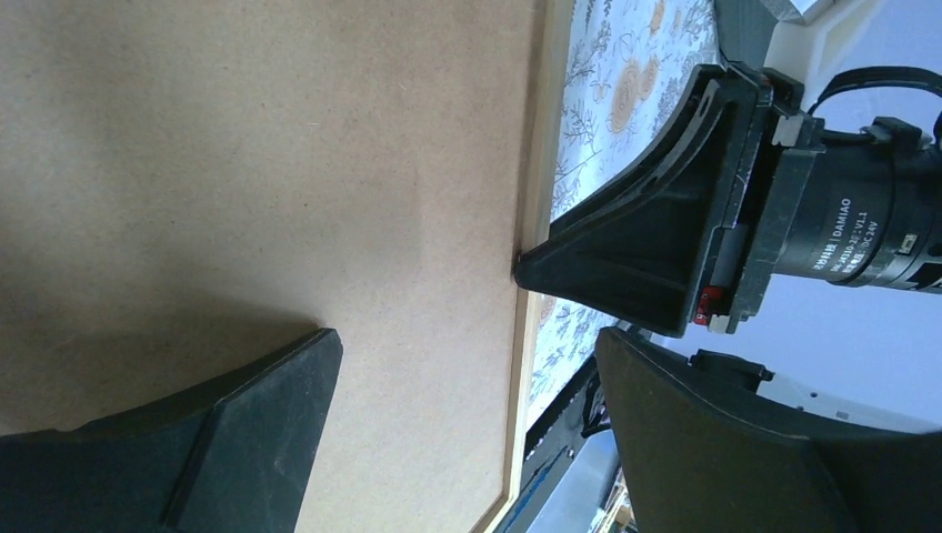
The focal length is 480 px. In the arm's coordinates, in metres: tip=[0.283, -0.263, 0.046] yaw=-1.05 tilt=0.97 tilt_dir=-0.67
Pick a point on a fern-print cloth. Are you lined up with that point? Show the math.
Fern-print cloth: at (639, 39)
Spot straight below the gripper: (388, 294)
Gap right in the image: about 0.227 m
Gap up in the image: about 0.061 m
Image right, in the arm's axes = (cos(yaw), sin(yaw)) = (cos(-1.05), sin(-1.05)) = (0.498, -0.867)
Image up, in the arm's axes = (-sin(yaw), cos(yaw)) = (0.867, 0.498)
Move = gap right * image right + gap up * image up = 0.227 * (0.498, -0.867) + 0.061 * (0.867, 0.498) = (0.166, -0.166) m
Target = tip + move = (0.283, -0.263) + (0.166, -0.166) = (0.449, -0.429) m
Distance to move = sqrt(0.166^2 + (-0.166)^2) = 0.235 m
Lined up (within 0.02 m)? 0.235 >= 0.02, so no
